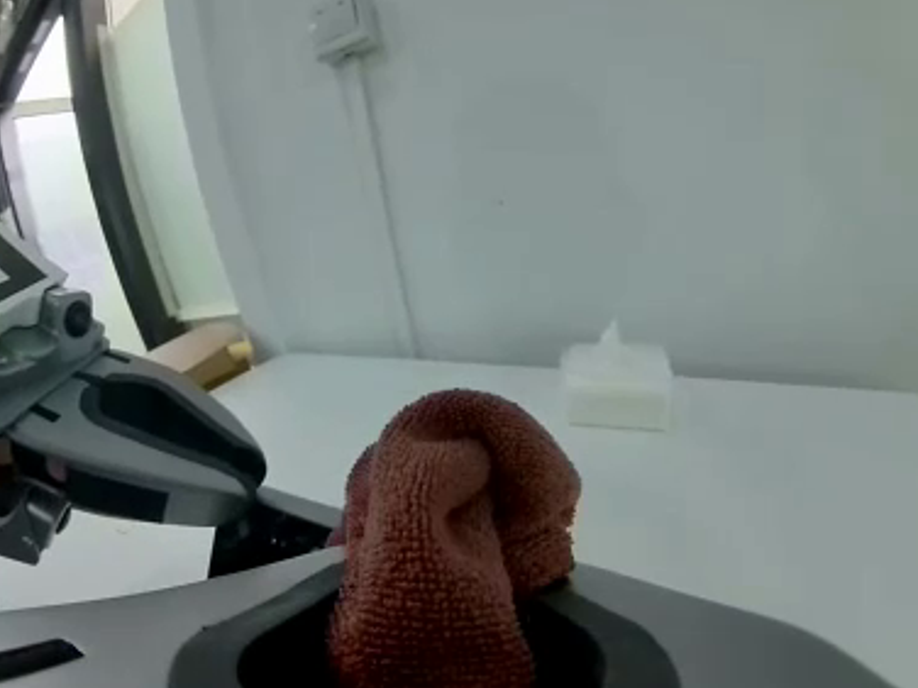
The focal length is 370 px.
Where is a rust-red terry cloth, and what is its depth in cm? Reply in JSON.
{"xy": [465, 494], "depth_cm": 7.3}
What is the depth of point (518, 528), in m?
0.077
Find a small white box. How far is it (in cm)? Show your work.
Location: (616, 386)
Endpoints: (562, 378), (672, 378)
Apparent span = 672 − 562 = 110 px
True span ≈ 9.8 cm
Depth = focal length × true span / apparent span = 370 × 9.8 / 110 = 33.0 cm
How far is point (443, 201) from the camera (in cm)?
49.1
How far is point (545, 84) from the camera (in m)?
0.372
